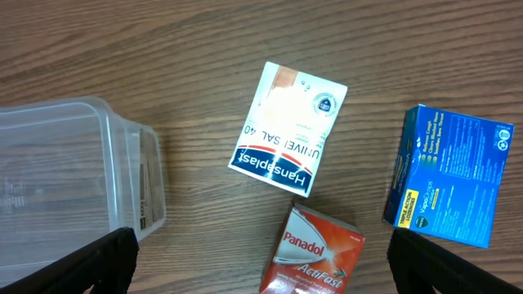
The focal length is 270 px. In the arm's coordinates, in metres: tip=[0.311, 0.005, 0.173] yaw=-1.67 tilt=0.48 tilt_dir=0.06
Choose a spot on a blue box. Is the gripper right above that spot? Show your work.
Blue box: at (454, 147)
Where the gripper would land: (274, 186)
Error right in the picture: about 0.161 m
Error up in the picture: about 0.040 m
Picture right, in the arm's axes = (cos(yaw), sin(yaw)) = (cos(-1.67), sin(-1.67)) = (-0.099, -0.995)
Picture up, in the arm's axes = (-sin(yaw), cos(yaw)) = (0.995, -0.099)
Move = error right * picture right + error up * picture up = 0.161 * (-0.099, -0.995) + 0.040 * (0.995, -0.099) = (0.024, -0.164) m
Target = tip + move = (0.311, 0.005) + (0.024, -0.164) = (0.335, -0.159) m
Length of the move = sqrt(0.024^2 + (-0.164)^2) = 0.166 m
Lined up (within 0.02 m)? 0.166 >= 0.02, so no
